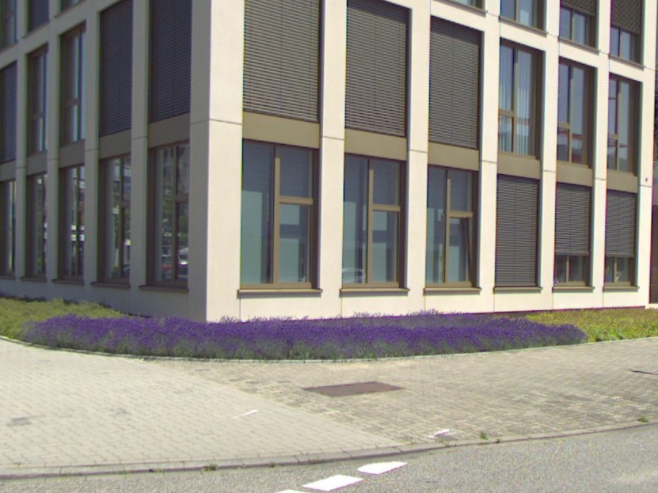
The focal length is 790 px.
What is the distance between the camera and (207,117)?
50.8 ft

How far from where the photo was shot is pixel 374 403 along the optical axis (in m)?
9.07

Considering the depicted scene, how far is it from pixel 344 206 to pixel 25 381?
31.9ft

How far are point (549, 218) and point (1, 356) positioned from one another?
15.7m

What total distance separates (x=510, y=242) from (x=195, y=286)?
9697 millimetres

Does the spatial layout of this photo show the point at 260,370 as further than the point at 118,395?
Yes

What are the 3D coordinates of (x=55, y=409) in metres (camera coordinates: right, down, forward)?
(-2.92, 1.68, 8.36)

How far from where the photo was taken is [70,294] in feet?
67.9

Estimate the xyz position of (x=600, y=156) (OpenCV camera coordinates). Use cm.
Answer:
(833, -264, 2418)

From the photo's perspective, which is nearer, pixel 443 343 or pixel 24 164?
pixel 443 343

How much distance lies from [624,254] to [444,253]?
864 centimetres

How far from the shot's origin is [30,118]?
78.9 ft

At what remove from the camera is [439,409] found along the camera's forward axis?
353 inches

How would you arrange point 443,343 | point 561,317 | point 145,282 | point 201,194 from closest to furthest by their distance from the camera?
1. point 443,343
2. point 201,194
3. point 145,282
4. point 561,317

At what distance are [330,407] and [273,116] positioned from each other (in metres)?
8.88

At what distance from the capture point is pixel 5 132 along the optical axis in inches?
1008

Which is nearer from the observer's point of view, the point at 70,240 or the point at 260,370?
the point at 260,370

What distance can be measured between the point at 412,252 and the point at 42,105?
39.0 feet

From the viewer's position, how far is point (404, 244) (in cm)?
1903

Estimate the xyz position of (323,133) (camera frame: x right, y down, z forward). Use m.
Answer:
(-0.11, -2.36, 17.24)

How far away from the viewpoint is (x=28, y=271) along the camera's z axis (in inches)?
940

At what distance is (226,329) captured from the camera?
12.4 m

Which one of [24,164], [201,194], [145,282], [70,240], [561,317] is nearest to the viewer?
[201,194]
